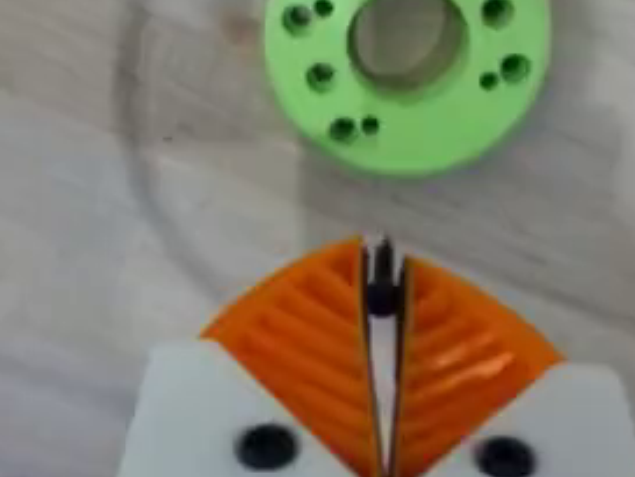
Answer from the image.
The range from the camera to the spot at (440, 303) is 174 millimeters.
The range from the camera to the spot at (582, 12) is 275 millimeters.
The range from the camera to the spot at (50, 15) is 285 millimeters.
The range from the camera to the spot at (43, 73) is 293 millimeters.
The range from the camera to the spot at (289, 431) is 148 millimeters.
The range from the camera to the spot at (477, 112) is 270 millimeters.
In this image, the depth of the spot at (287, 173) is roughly 303 millimeters.
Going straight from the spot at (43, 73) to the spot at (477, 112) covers 147 millimeters.
